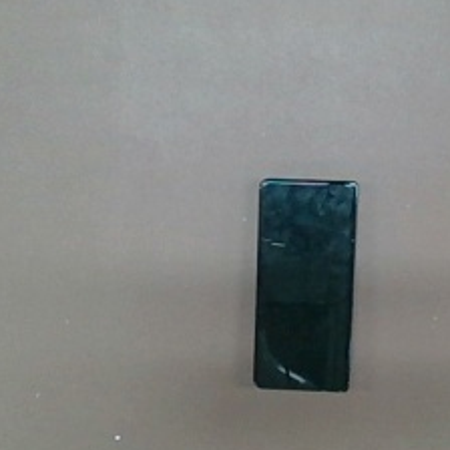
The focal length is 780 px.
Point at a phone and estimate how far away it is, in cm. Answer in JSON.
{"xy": [306, 215], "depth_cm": 57.4}
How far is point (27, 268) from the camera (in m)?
0.59
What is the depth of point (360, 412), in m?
0.59
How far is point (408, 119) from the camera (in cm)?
57.1
